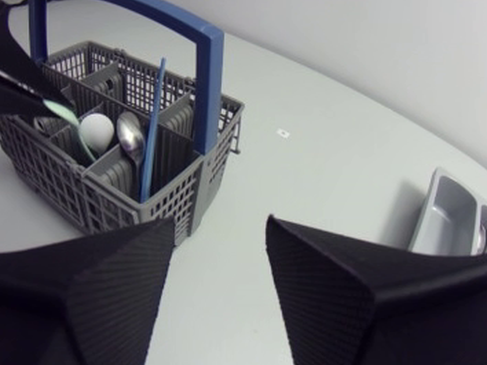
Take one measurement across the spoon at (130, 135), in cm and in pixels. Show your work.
Real size ≈ 4.2 cm
Opposite edges: (123, 113), (140, 164)
Size in pixels = √((140 - 123)² + (164 - 113)²) = 54 px
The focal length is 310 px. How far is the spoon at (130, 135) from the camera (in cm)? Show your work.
Depth = focal length × real size / size in pixels = 310 × 4.2 / 54 = 24.1 cm
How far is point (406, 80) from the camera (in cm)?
56.6
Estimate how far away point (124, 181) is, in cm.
24.5
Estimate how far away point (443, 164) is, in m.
0.480
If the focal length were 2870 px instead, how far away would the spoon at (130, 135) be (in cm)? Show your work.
Depth = focal length × real size / size in pixels = 2870 × 4.2 / 54 = 223.2 cm
